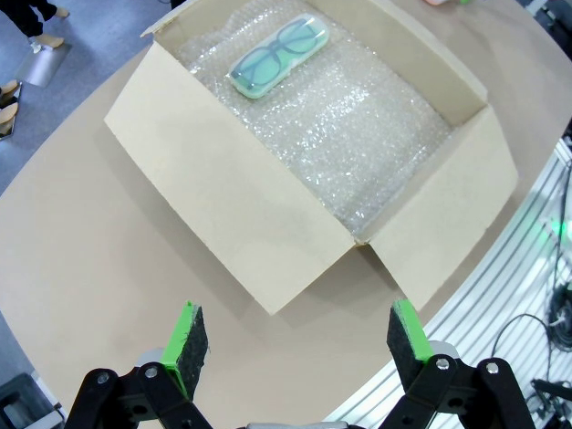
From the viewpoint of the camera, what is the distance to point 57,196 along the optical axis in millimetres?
419

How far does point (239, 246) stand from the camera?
357 mm

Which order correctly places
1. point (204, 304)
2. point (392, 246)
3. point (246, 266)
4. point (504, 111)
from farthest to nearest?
point (504, 111) > point (204, 304) > point (246, 266) > point (392, 246)

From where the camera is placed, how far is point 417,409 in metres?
0.07

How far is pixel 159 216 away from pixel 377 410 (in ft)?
1.62

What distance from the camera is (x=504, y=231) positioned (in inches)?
22.96

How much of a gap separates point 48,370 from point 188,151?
1.317 ft

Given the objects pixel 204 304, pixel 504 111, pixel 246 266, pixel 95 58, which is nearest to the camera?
pixel 246 266

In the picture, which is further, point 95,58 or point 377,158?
point 95,58

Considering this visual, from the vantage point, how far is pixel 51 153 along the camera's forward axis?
42.8 cm

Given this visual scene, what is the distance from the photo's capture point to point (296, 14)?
1.490 feet

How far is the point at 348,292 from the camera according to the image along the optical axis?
0.41m

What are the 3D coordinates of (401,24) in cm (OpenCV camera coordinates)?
(15.3, -25.2, 36.9)

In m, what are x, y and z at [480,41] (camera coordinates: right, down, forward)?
(0.363, -0.324, 0.484)

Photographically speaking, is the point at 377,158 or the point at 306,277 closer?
the point at 306,277

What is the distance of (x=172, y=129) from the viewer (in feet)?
1.18

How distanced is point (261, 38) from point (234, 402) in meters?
0.51

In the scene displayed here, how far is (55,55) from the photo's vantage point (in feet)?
4.75

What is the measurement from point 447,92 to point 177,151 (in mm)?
362

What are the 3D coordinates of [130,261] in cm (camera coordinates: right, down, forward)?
(-20.9, 6.3, 41.0)

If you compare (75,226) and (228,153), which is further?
(75,226)

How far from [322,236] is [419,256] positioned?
0.364ft

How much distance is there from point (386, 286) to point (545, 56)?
61.7cm
